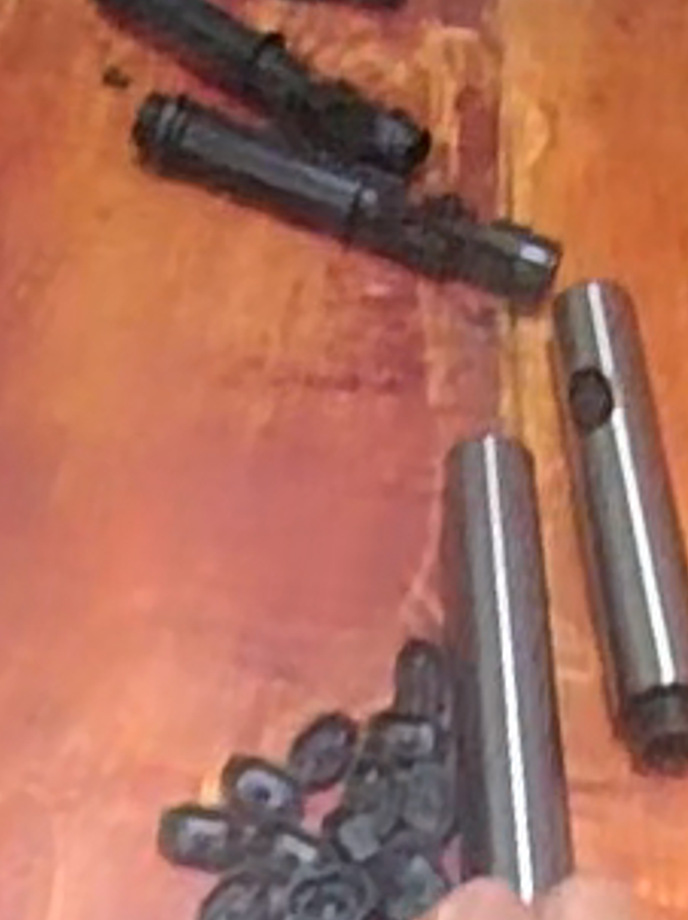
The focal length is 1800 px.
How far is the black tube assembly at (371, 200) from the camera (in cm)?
58.0
